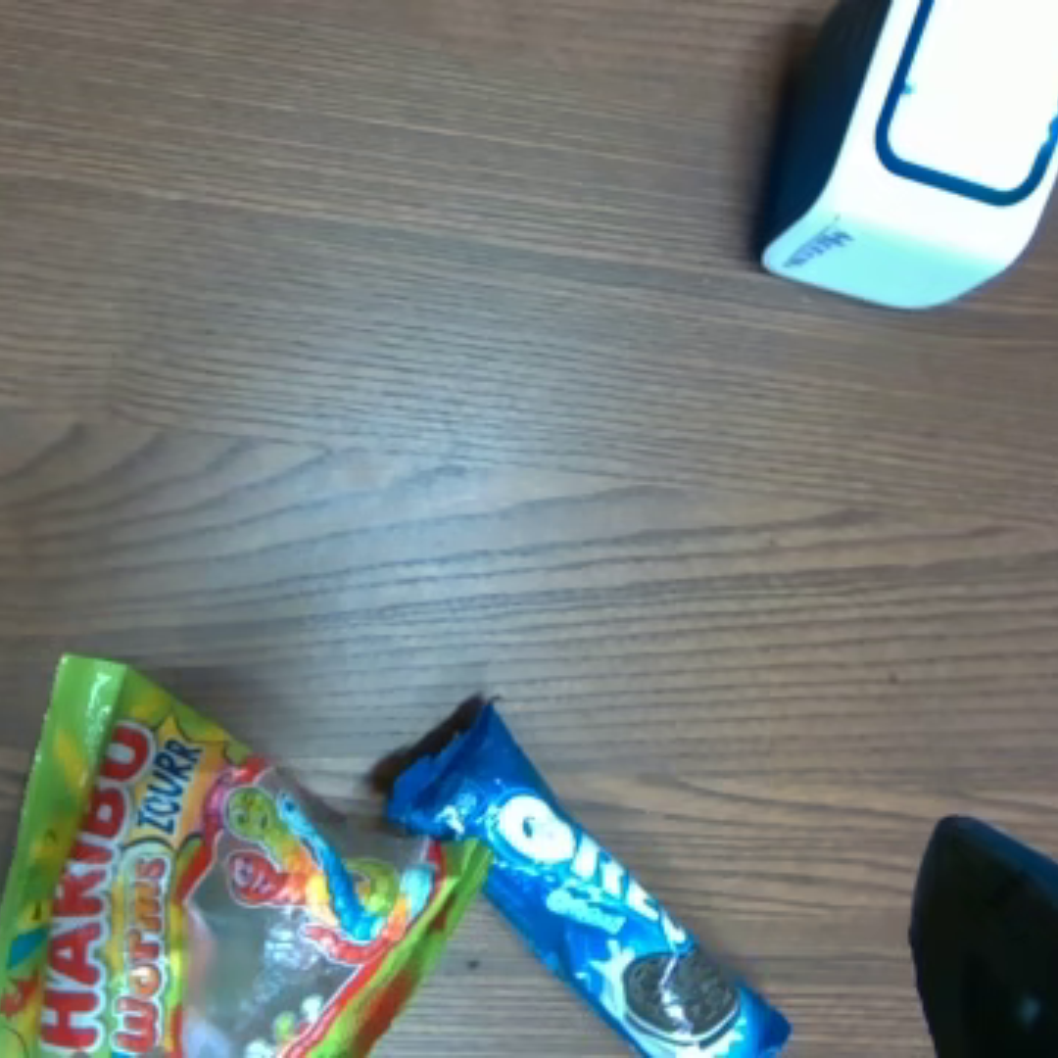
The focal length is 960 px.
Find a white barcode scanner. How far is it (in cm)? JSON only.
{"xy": [944, 83], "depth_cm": 34.4}
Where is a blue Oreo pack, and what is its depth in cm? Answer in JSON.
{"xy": [606, 938], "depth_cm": 35.1}
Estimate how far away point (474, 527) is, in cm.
38.3
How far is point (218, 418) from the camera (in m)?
0.366
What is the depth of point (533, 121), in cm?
39.4
